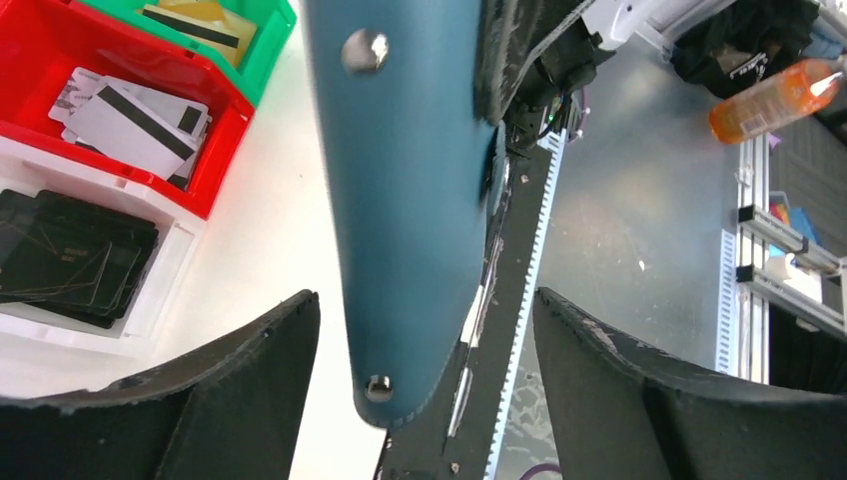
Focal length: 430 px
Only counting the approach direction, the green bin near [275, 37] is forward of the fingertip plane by 0.356 metres.
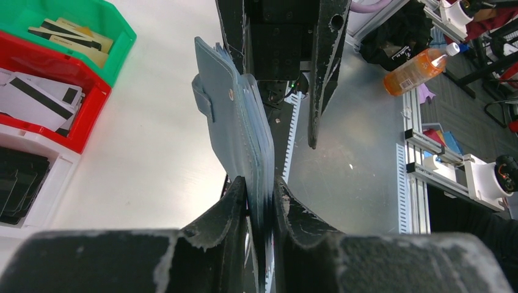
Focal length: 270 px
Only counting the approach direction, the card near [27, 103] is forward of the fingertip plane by 0.208 metres.
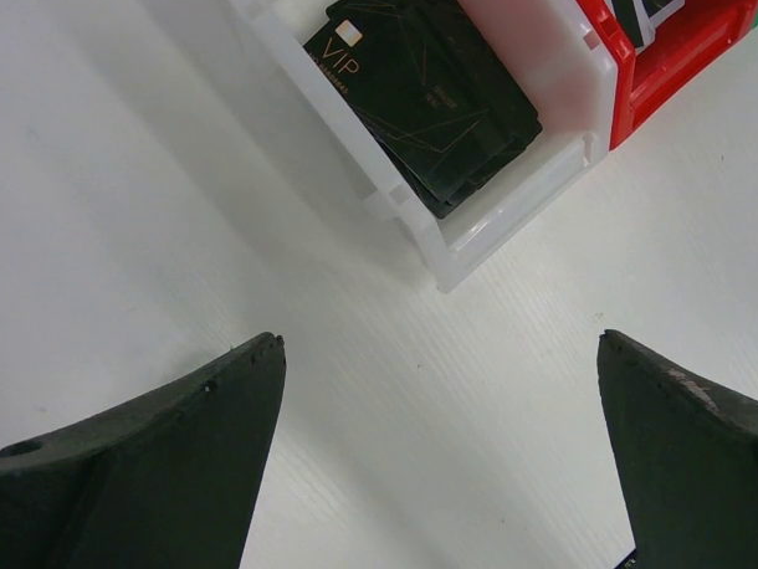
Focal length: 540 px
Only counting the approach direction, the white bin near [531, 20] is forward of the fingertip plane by 0.170 metres.
